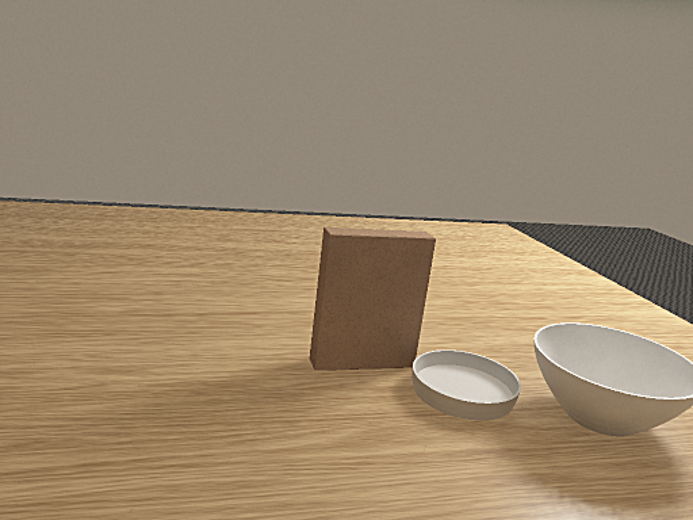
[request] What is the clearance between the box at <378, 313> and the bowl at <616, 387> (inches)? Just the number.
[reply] 4.5
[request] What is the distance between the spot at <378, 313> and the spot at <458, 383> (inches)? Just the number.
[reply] 4.3
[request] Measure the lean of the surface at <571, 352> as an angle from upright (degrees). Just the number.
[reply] 32
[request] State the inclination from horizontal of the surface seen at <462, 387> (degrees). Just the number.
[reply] 0
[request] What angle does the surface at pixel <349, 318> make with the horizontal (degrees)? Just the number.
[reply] 90
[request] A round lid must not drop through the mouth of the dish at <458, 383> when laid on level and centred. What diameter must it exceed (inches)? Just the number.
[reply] 4.1
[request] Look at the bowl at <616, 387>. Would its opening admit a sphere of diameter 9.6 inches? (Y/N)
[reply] N
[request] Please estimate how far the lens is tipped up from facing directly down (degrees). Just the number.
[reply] 72
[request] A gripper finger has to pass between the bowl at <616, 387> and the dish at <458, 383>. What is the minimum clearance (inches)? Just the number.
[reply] 0.9
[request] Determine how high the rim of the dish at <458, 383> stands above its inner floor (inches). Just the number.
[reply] 0.6
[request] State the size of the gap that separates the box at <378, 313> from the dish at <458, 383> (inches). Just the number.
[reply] 0.3
